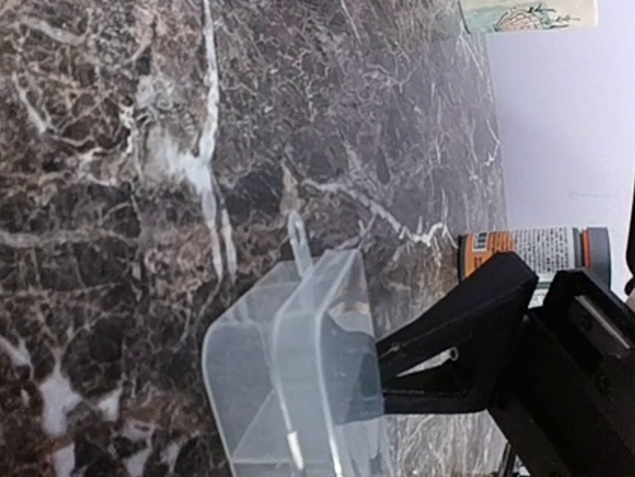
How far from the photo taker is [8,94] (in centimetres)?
7.1

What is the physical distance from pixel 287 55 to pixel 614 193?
68.1 cm

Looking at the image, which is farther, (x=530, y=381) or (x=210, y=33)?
(x=530, y=381)

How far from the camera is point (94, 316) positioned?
0.085 metres

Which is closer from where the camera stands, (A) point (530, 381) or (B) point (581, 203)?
(A) point (530, 381)

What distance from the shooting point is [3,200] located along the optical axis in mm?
70

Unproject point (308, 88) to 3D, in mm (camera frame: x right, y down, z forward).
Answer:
(-3, -49, 166)

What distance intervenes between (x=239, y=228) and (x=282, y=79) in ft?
0.169

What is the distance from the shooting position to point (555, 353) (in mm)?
163

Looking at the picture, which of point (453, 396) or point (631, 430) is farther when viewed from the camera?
point (453, 396)

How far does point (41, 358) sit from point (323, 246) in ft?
0.347

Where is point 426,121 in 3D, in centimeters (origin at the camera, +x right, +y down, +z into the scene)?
(6.5, -7.1, 30.3)

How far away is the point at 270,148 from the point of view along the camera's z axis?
0.143 meters

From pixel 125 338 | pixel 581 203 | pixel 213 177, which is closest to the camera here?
pixel 125 338

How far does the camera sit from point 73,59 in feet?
0.270

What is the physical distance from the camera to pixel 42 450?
0.232 ft

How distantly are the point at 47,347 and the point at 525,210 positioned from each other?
0.748 metres

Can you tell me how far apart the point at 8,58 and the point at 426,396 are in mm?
161

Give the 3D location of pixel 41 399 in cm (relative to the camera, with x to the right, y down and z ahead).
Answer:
(-4.5, 2.5, 7.2)

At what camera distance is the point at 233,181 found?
0.126 m

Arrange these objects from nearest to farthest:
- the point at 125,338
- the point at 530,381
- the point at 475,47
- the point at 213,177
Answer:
the point at 125,338, the point at 213,177, the point at 530,381, the point at 475,47

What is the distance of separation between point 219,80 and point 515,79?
2.314ft

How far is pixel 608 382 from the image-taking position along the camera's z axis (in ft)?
0.446
